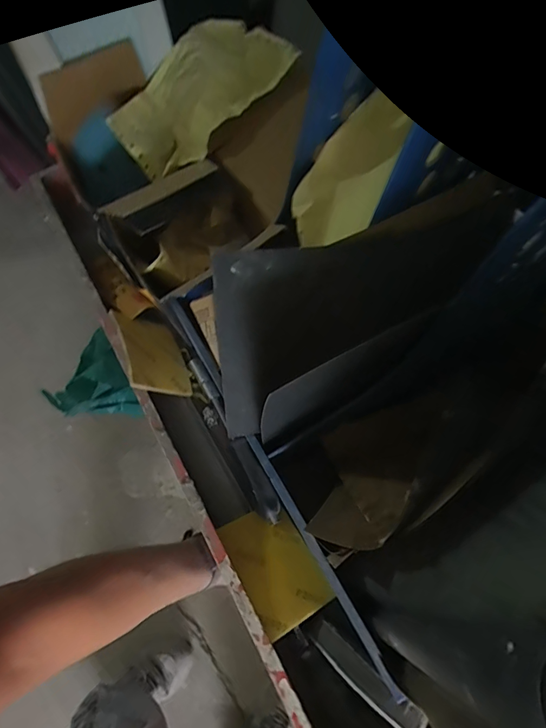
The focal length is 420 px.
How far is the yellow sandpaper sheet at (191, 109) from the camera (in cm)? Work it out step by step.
Endpoints: (261, 28), (133, 158)
Real size: about 20.7 cm
Apparent size = sqrt((261 - 133)^2 + (158 - 28)^2) = 182 px
Depth = focal length * real size / apparent size = 420 * 20.7 / 182 = 47.8 cm
